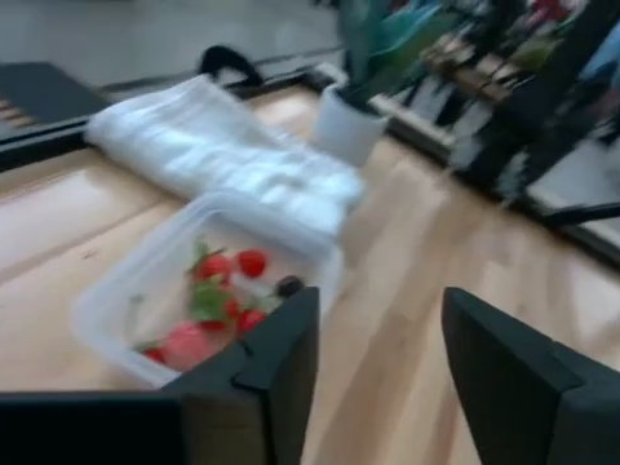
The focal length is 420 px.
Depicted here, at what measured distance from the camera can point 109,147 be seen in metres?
0.402

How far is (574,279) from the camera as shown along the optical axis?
56.9 centimetres

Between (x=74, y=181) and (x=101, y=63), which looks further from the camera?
(x=101, y=63)

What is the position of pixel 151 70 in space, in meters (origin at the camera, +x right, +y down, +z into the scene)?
(-0.949, -0.980, 2.627)

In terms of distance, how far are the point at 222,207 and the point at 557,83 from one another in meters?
0.532

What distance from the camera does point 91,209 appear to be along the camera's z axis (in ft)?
1.181

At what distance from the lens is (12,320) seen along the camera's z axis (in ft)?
0.879

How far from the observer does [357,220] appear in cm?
49.1

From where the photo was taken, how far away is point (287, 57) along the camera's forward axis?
3793 mm

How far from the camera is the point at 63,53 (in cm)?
237.9

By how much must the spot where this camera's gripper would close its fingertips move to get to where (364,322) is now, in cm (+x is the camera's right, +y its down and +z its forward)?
(2.8, 5.9, 25.9)

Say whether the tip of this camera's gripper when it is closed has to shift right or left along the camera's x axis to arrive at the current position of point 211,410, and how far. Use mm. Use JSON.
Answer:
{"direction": "left", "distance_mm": 30}

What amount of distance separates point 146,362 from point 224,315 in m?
0.077

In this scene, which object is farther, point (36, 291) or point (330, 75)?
point (330, 75)

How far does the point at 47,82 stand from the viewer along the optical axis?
6.796ft

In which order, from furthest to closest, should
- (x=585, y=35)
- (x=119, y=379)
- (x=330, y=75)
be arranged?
(x=330, y=75)
(x=585, y=35)
(x=119, y=379)

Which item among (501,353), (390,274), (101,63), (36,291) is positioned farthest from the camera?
(101,63)

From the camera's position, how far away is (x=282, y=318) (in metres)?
0.085

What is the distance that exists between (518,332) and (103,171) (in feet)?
1.326

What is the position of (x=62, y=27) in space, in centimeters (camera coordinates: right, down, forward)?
(-146.9, -122.4, 264.0)

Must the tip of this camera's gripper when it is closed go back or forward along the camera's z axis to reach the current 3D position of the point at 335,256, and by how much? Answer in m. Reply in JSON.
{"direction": "forward", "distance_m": 0.228}

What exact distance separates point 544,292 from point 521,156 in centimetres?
24.5

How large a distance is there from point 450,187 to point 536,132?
0.153 metres

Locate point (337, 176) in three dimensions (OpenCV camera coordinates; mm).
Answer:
(33, -65, 483)

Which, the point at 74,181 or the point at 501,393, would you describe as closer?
the point at 501,393

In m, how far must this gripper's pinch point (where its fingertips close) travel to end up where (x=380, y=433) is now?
0.220

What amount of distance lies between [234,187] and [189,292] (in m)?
0.113
